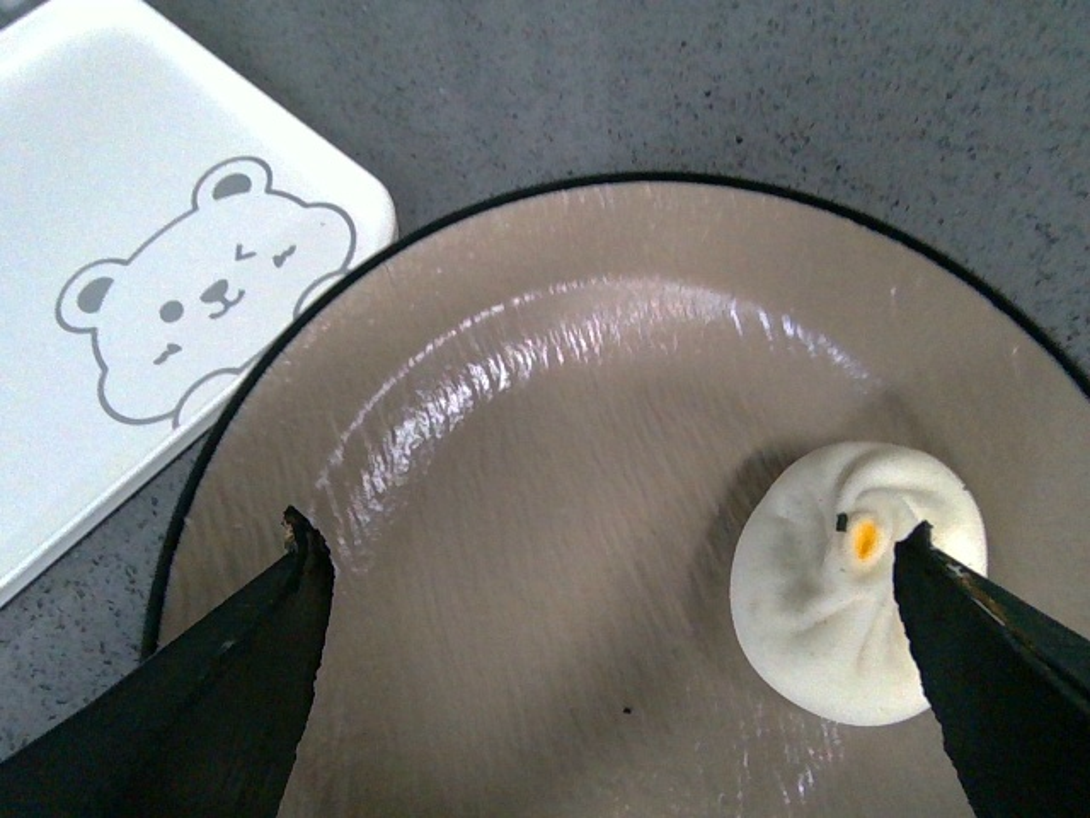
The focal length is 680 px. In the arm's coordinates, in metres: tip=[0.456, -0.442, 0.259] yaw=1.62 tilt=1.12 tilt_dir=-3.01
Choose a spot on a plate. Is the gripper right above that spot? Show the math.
Plate: pixel (532, 425)
Where the gripper would land: (627, 676)
Gap right in the picture: about -0.022 m
Gap up in the picture: about 0.064 m
Picture right, in the arm's axes = (cos(yaw), sin(yaw)) = (cos(1.62), sin(1.62)) = (-0.049, 0.999)
Picture up, in the arm's axes = (-sin(yaw), cos(yaw)) = (-0.999, -0.049)
Move = gap right * picture right + gap up * picture up = -0.022 * (-0.049, 0.999) + 0.064 * (-0.999, -0.049) = (-0.063, -0.025) m
Target = tip + move = (0.456, -0.442) + (-0.063, -0.025) = (0.393, -0.467) m
Length of the move = sqrt((-0.063)^2 + (-0.025)^2) = 0.068 m
Lined up (within 0.02 m)? 0.068 >= 0.02, so no
